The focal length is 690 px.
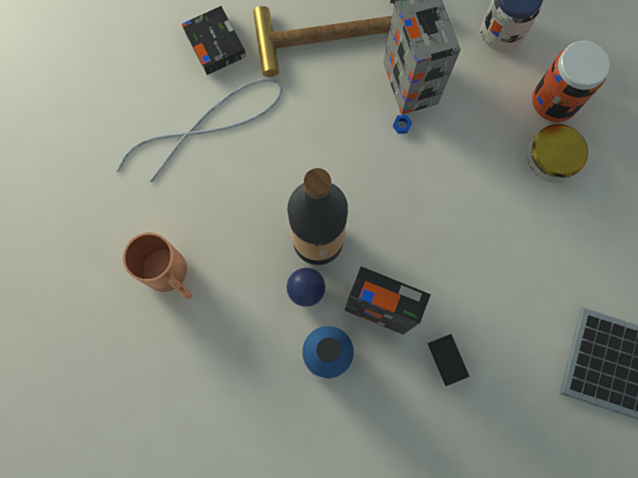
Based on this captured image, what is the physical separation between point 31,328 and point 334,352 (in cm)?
47.1

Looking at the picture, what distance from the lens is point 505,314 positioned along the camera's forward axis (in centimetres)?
101.4

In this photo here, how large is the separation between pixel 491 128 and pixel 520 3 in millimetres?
188

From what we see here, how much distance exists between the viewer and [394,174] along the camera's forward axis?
1.06 metres

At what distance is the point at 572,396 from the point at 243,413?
1.537ft

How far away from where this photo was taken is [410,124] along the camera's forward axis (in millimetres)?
1064

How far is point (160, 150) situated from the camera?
1.07m

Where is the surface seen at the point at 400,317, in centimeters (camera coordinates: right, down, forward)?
(10.1, 9.7, 85.4)

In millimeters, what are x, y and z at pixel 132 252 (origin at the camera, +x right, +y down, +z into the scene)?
(-259, 19, 958)

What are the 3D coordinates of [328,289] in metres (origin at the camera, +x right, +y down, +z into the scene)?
(0.015, 0.076, 1.022)

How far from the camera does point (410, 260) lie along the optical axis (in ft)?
3.38

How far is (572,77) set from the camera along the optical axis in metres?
0.95

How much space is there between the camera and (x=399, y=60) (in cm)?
99.5

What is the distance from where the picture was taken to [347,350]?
0.88 metres

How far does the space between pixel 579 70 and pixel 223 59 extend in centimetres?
52.8

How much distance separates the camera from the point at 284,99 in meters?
1.09

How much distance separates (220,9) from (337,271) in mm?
458

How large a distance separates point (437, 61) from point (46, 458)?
77.4 cm
